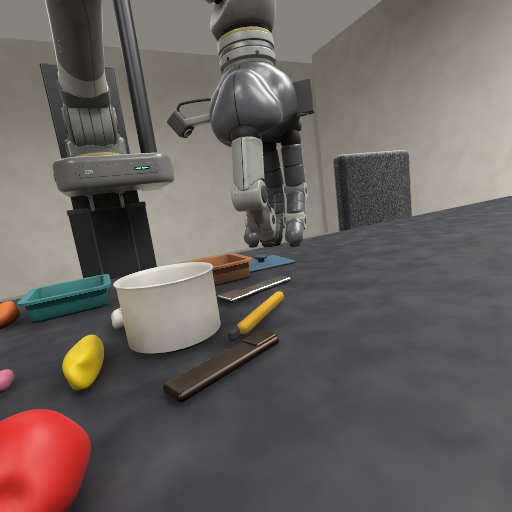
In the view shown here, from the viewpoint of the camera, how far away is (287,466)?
0.159m

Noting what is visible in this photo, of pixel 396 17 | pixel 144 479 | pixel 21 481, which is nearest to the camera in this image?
pixel 21 481

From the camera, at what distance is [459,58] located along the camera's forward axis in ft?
12.077

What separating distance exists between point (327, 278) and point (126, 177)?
59.3 cm

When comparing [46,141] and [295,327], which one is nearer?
[295,327]

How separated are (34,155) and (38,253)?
1.374 m

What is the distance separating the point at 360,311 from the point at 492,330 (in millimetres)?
116

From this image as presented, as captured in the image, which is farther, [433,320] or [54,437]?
[433,320]

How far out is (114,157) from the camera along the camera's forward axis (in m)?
0.789

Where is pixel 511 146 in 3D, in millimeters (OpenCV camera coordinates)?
(2781, -1192, 3402)

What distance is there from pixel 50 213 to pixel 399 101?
5.263 meters

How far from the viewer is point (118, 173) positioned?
2.602 feet

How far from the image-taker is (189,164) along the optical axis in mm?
5333

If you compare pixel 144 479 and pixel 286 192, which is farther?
pixel 286 192

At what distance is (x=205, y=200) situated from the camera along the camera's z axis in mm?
5518

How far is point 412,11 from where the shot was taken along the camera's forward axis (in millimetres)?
4056

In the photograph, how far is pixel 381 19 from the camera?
4.461 metres

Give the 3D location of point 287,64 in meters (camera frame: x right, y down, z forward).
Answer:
(0.603, -3.666, 5.981)

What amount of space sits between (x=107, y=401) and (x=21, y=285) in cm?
530.2

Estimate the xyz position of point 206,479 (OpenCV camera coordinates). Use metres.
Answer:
(-0.025, 0.113, 0.158)

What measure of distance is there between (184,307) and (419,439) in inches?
8.28

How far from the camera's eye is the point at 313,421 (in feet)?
0.616

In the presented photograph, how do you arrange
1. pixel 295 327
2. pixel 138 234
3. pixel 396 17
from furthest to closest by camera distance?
1. pixel 396 17
2. pixel 138 234
3. pixel 295 327
